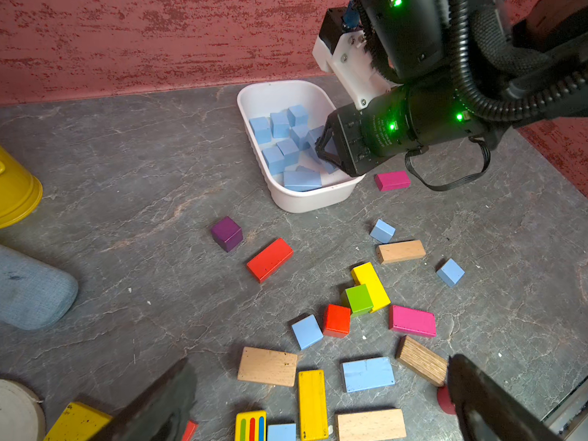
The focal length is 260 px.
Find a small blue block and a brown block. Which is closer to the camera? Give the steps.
Small blue block: at (308, 332), depth ≈ 31.2 cm
Brown block: at (267, 367), depth ≈ 27.3 cm
Depths: 27.3 < 31.2
Closer: brown block
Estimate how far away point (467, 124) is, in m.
0.188
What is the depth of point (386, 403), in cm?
30.2
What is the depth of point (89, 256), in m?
0.326
